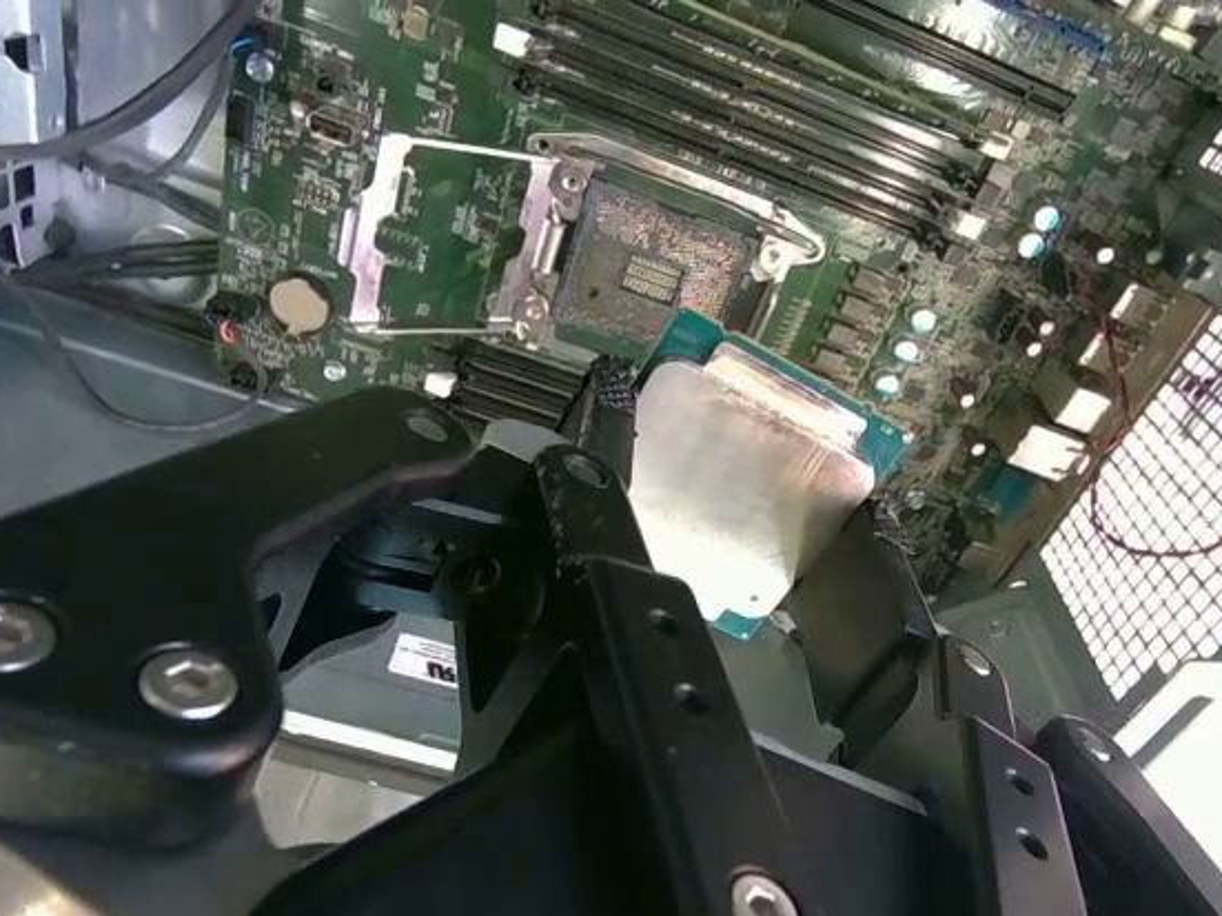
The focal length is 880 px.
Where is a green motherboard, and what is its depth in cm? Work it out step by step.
Pixel: (903, 189)
Opposite edges: (251, 65), (1099, 318)
Apparent size = √((1099 - 251)² + (318 - 65)²) = 885 px
Real size ≈ 28.5 cm
Depth = focal length · real size / apparent size = 880 · 28.5 / 885 = 28.3 cm
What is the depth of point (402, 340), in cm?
31.8
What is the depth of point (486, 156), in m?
0.281
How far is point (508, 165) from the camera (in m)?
0.282
